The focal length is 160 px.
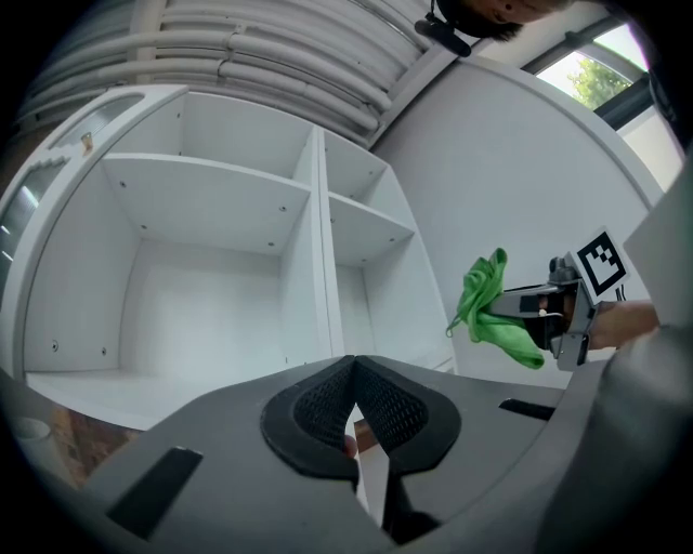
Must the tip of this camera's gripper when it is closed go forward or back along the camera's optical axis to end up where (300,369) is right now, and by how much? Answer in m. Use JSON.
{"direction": "back", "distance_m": 0.024}

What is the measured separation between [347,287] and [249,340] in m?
0.318

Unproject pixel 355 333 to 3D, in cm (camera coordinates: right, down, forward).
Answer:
(1.8, 17.7, 48.1)

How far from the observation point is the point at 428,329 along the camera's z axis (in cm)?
36.4

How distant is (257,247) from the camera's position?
1.259ft

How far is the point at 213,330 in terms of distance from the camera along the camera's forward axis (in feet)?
0.943

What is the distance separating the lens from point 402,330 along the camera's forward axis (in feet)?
1.399

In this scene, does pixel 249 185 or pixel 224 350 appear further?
pixel 224 350

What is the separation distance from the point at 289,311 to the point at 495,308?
1.072 ft

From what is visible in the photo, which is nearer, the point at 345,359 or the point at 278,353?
the point at 345,359

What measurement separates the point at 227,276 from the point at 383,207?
51.5 cm

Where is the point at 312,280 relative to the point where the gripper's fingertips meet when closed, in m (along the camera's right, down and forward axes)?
(-0.056, -0.047, 0.098)

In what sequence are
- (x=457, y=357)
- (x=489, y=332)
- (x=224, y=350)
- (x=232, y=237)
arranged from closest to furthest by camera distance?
1. (x=489, y=332)
2. (x=224, y=350)
3. (x=232, y=237)
4. (x=457, y=357)

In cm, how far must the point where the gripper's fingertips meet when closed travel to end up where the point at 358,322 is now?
40.5

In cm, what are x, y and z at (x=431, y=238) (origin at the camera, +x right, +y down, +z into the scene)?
(40.0, -18.2, 74.4)

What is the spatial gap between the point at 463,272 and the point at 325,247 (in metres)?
0.634

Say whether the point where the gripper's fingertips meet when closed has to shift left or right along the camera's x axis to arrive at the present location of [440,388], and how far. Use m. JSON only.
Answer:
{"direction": "right", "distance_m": 0.033}

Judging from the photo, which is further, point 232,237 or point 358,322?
point 358,322

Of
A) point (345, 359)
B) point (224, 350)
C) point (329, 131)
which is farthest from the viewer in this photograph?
point (329, 131)

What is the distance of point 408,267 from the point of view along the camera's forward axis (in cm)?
43.2

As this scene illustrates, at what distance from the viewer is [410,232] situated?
418 mm

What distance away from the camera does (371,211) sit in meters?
0.338

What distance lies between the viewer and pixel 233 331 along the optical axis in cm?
31.0

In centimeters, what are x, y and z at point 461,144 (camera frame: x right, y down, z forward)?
(56.3, -66.2, 59.3)

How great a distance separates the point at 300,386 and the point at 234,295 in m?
0.369

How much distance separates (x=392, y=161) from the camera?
1001mm

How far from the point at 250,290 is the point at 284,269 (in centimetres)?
10.0
